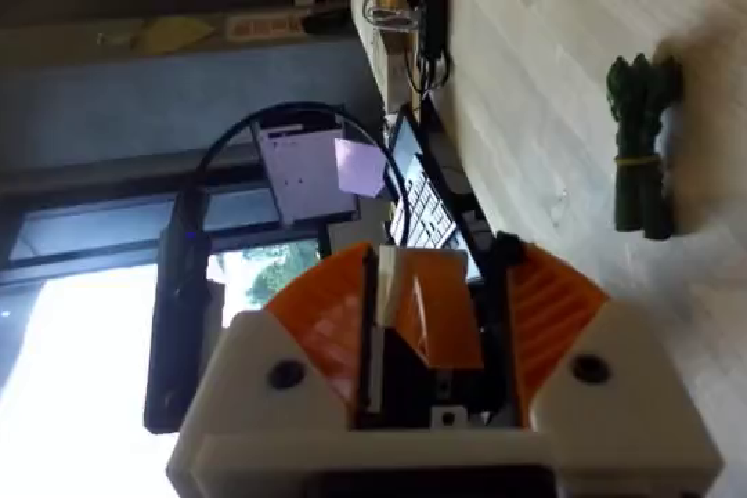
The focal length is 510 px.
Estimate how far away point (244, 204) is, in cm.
421.6
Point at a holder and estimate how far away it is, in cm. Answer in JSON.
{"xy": [421, 296], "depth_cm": 19.4}
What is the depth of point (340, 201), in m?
3.280
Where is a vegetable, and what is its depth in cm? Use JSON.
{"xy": [639, 139], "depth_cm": 28.2}
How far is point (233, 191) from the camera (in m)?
4.196
